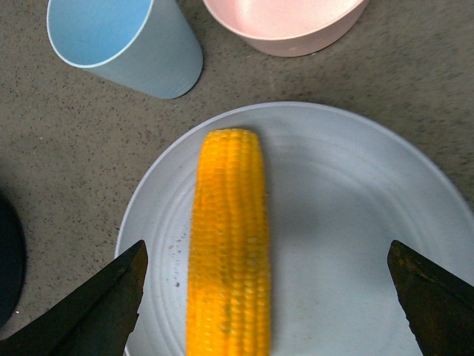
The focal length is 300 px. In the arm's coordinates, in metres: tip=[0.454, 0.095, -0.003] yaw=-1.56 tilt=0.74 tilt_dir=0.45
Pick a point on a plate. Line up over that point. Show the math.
Plate: at (351, 188)
Going straight down, the gripper lands at: (303, 235)
Gap right in the image ~ 0.030 m
Gap up in the image ~ 0.029 m
Image right, in the arm's axes = (cos(yaw), sin(yaw)) = (cos(-1.56), sin(-1.56)) = (0.011, -1.000)
Image up, in the arm's axes = (-sin(yaw), cos(yaw)) = (1.000, 0.011)
Move = gap right * image right + gap up * image up = 0.030 * (0.011, -1.000) + 0.029 * (1.000, 0.011) = (0.029, -0.030) m
Target = tip + move = (0.454, 0.095) + (0.029, -0.030) = (0.483, 0.065) m
Length of the move = sqrt(0.029**2 + (-0.030)**2) = 0.042 m
Lined up before the move (within 0.02 m)? 0.042 >= 0.02, so no
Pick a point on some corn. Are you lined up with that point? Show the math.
Corn: at (227, 322)
Going straight down, the gripper lands at: (303, 235)
Gap right in the image ~ -0.033 m
Gap up in the image ~ -0.045 m
Image right, in the arm's axes = (cos(yaw), sin(yaw)) = (cos(-1.56), sin(-1.56)) = (0.011, -1.000)
Image up, in the arm's axes = (-sin(yaw), cos(yaw)) = (1.000, 0.011)
Move = gap right * image right + gap up * image up = -0.033 * (0.011, -1.000) + (-0.045) * (1.000, 0.011) = (-0.045, 0.033) m
Target = tip + move = (0.454, 0.095) + (-0.045, 0.033) = (0.409, 0.128) m
Length of the move = sqrt((-0.045)**2 + 0.033**2) = 0.056 m
Lined up (within 0.02 m)? 0.056 >= 0.02, so no
